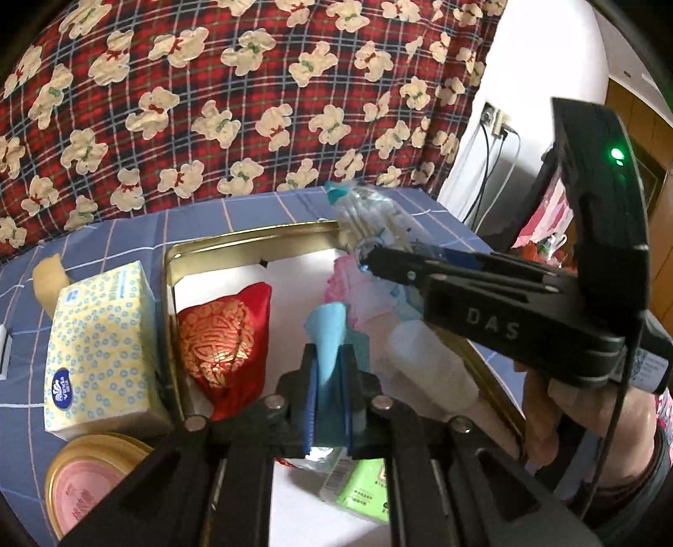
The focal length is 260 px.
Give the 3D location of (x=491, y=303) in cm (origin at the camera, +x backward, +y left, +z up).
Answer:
(-7.0, -5.2, -0.5)

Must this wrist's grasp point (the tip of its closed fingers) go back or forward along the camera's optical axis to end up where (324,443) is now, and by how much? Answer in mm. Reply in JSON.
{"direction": "back", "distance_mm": 39}

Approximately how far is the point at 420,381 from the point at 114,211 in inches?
17.55

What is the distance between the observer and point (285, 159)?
1.266ft

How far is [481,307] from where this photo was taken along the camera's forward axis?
0.073 m

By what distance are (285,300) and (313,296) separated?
2.7cm

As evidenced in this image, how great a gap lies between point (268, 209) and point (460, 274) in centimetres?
32.5

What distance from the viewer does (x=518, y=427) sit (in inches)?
5.34

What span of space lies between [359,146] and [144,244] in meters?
0.393

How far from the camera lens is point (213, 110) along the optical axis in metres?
0.266

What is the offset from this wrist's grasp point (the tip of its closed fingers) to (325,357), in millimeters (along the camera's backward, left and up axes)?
(25, 1, 6)

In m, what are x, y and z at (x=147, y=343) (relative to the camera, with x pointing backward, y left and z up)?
(-0.142, 0.124, -0.038)

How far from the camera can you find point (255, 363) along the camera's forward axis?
5.98 inches

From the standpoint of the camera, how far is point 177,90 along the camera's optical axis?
21.3 cm

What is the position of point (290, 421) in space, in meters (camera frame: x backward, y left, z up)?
(-0.073, 0.012, -0.042)

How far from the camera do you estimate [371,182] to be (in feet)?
1.659

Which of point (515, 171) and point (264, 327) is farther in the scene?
point (515, 171)

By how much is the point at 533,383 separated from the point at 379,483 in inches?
3.81

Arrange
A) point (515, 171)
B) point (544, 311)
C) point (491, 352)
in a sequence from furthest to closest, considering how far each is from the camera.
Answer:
point (515, 171)
point (491, 352)
point (544, 311)

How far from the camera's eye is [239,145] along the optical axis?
1.085 feet

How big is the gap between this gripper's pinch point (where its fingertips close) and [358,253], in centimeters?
6.9

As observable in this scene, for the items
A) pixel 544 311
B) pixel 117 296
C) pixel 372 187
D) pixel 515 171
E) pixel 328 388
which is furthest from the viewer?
pixel 515 171

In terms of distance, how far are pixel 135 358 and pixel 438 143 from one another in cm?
61.9

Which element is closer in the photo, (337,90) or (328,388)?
(328,388)

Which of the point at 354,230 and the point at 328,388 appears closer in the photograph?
the point at 328,388

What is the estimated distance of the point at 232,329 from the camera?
157 mm

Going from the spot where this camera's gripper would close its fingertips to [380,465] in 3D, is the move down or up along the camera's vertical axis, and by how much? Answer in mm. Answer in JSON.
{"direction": "down", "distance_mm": 64}
